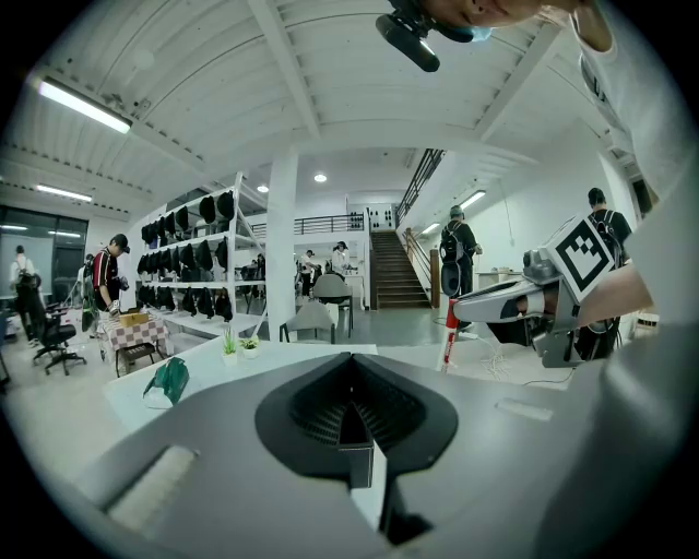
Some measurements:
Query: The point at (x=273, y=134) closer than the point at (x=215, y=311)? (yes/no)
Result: No
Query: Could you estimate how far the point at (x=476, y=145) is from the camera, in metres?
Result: It's roughly 1.41 m from the lens.
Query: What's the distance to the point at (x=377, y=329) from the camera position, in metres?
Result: Roughly 2.19 m from the viewpoint.
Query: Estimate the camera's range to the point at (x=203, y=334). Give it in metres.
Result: It's about 1.80 m away.
